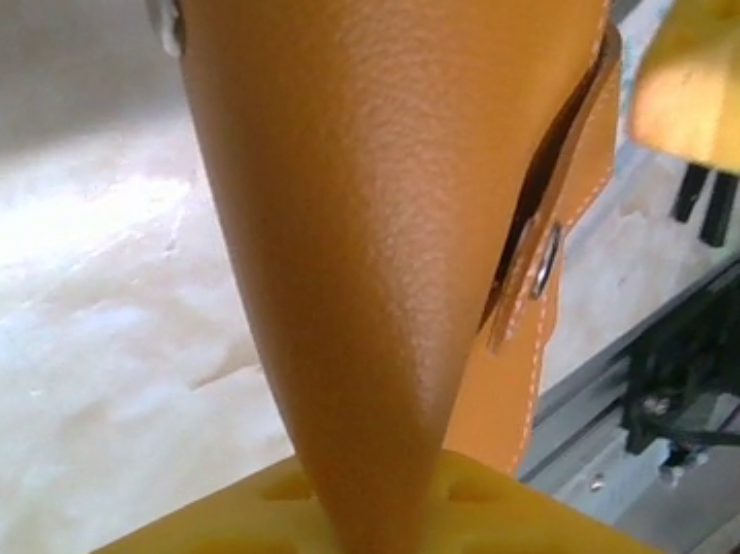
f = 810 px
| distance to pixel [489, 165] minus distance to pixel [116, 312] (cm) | -11.6 |
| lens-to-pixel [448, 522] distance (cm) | 7.6 |
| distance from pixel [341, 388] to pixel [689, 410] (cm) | 44.9 |
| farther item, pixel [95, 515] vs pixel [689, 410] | pixel [689, 410] |
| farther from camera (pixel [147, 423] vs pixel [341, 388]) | pixel [147, 423] |
